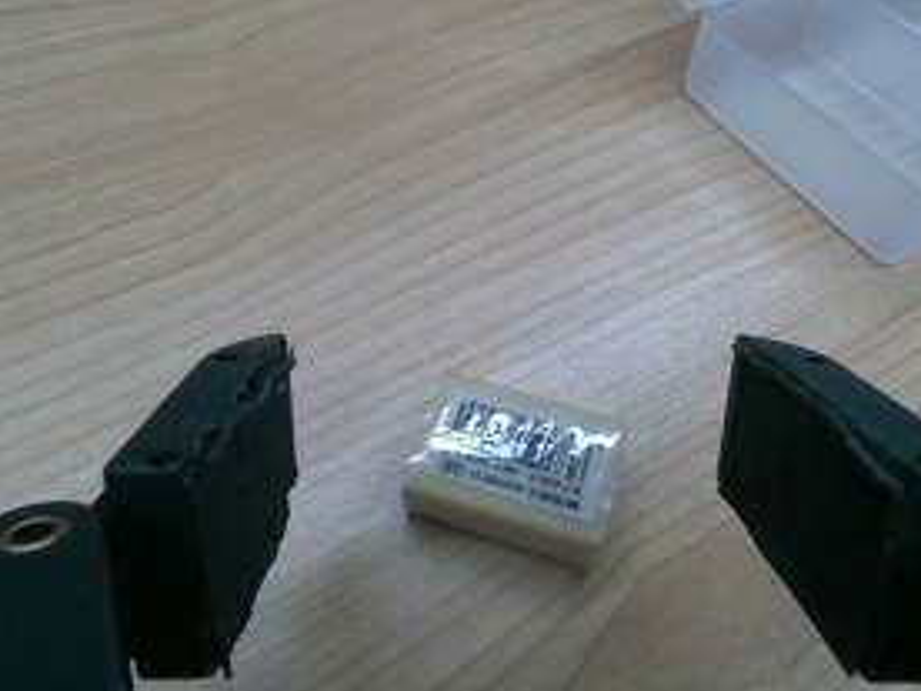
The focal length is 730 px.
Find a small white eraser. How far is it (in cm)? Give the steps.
Location: (508, 472)
Edge pixels: (425, 439), (612, 498)
Size in pixels = sqrt((612 - 425)^2 + (498 - 439)^2) = 196 px
Physical size ≈ 3.1 cm
Depth = focal length * physical size / size in pixels = 730 * 3.1 / 196 = 11.5 cm
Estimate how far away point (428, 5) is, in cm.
20.7
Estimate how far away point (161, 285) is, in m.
0.15
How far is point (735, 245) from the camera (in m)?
0.16
